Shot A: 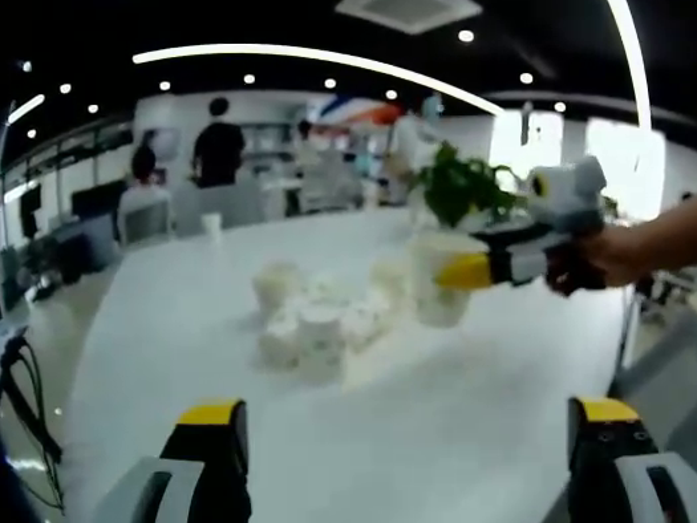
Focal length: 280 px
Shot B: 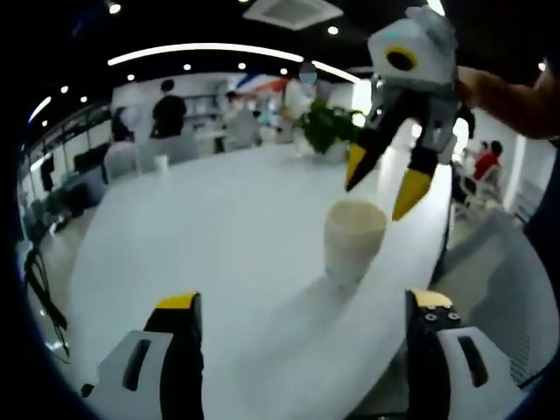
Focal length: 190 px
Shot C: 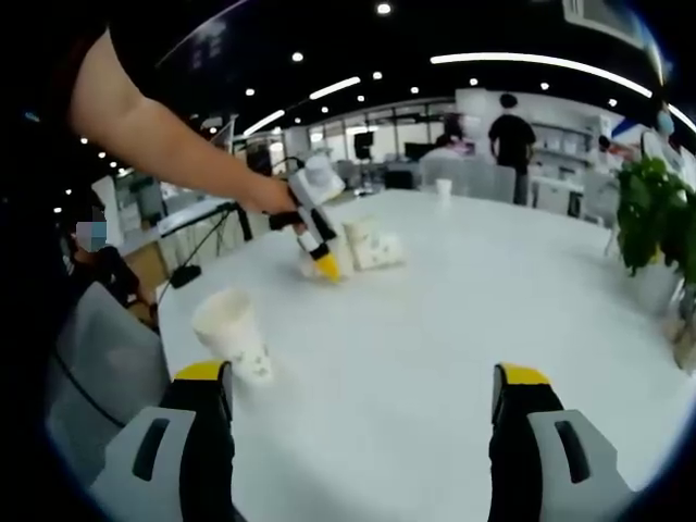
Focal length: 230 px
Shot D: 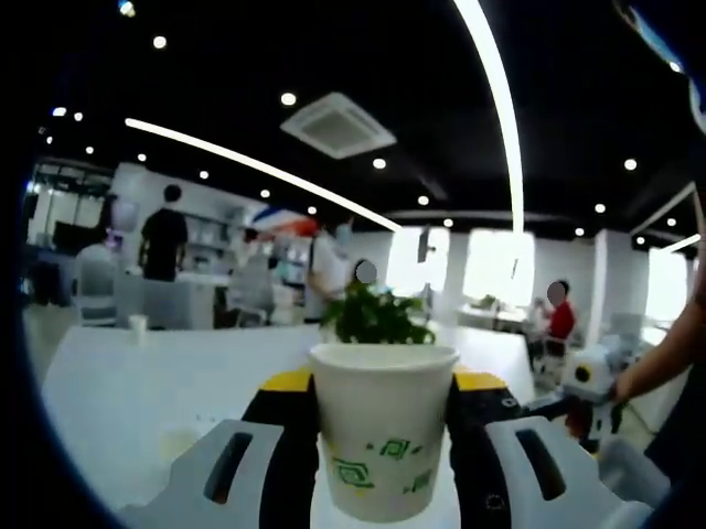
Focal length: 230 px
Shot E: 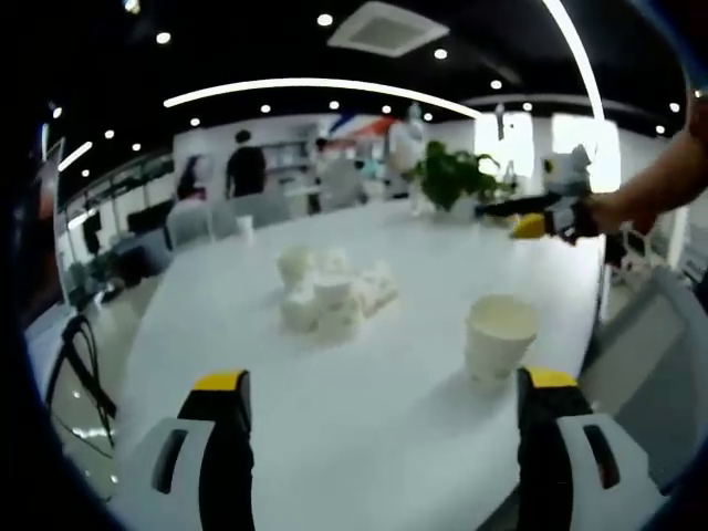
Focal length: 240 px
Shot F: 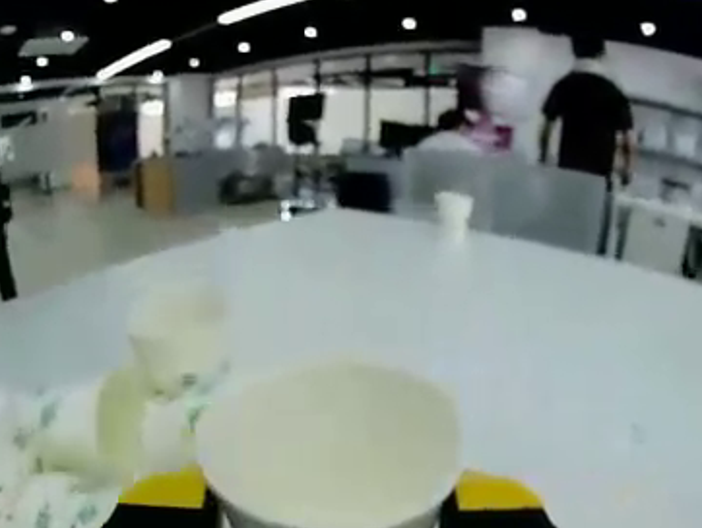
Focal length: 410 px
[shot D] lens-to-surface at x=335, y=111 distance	68.6 inches
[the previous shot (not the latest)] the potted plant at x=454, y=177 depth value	28.9 inches
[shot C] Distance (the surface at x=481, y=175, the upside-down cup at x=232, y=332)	52.9 inches
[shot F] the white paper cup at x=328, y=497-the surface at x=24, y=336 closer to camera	The white paper cup at x=328, y=497
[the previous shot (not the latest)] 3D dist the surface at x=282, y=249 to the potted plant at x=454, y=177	24.3 inches
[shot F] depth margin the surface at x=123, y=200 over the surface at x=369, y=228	169.7 inches
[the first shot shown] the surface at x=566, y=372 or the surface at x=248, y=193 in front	The surface at x=566, y=372
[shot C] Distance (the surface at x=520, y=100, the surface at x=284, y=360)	204.5 inches
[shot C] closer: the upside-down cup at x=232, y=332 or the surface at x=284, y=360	The upside-down cup at x=232, y=332
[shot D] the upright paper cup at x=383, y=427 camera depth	2.8 inches
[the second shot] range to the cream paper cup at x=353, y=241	7.3 inches
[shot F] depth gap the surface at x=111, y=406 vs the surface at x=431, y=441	3.7 inches
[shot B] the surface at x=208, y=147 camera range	99.8 inches
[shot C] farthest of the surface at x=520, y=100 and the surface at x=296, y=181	The surface at x=520, y=100
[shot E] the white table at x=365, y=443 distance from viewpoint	6.9 inches
